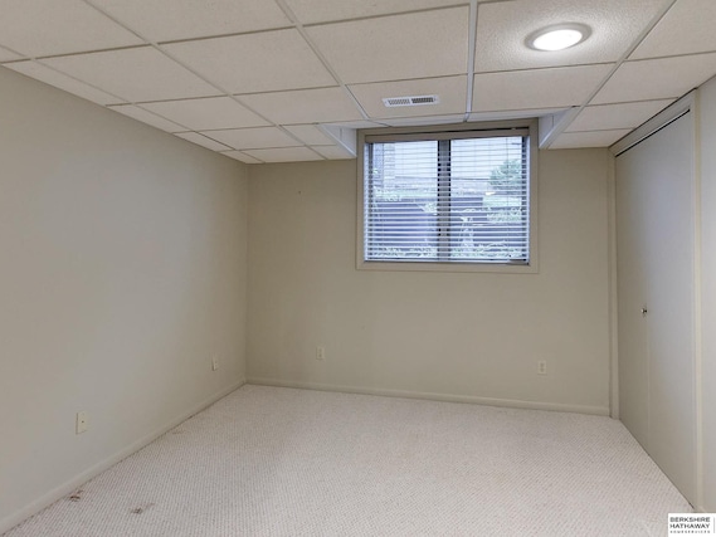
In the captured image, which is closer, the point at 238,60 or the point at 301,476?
the point at 238,60

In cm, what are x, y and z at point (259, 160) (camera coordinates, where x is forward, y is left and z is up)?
(395, 93, 103)

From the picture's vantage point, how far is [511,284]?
3.63m

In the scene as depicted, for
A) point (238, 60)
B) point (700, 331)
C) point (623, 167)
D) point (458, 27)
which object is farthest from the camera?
point (623, 167)

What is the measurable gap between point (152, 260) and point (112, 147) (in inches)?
31.7

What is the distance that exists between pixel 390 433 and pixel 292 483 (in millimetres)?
937

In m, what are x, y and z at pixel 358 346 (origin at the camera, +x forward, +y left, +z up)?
(3.99, 0.00, -0.75)

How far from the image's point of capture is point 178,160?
322 cm

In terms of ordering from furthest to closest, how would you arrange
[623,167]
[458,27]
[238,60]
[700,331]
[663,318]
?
[623,167], [663,318], [700,331], [238,60], [458,27]

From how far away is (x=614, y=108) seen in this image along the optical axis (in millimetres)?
2451

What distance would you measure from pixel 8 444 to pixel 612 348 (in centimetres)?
404

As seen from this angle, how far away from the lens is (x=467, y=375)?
12.3 feet

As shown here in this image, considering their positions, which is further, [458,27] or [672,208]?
[672,208]

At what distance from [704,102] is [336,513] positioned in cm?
278

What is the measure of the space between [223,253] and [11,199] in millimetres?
1914

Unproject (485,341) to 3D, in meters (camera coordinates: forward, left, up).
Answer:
(3.69, -1.13, -0.65)

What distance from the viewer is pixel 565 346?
3538 mm

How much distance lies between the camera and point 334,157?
385cm

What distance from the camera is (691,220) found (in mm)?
2196

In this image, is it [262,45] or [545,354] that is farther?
[545,354]

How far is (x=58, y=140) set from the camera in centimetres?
225

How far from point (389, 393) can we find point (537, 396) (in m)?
1.30

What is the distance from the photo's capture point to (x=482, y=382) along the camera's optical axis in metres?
3.71
